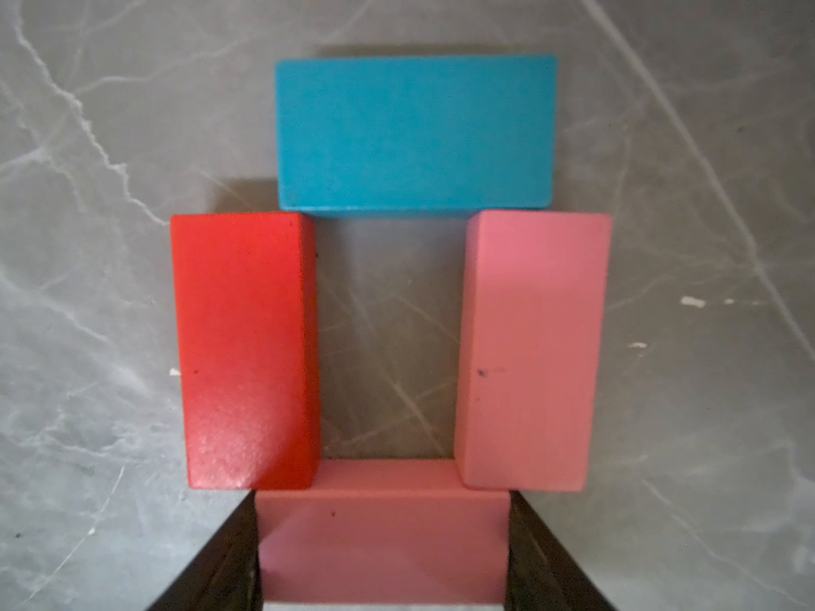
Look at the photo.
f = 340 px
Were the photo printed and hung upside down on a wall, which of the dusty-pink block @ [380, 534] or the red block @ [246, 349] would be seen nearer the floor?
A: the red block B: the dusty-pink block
A: the red block
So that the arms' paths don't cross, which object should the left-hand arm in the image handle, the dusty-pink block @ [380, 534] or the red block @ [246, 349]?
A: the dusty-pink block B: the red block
B: the red block
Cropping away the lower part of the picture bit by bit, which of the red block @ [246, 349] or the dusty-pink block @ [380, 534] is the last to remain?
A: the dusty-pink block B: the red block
B: the red block
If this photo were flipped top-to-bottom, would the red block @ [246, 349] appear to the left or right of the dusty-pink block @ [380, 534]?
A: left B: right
A: left
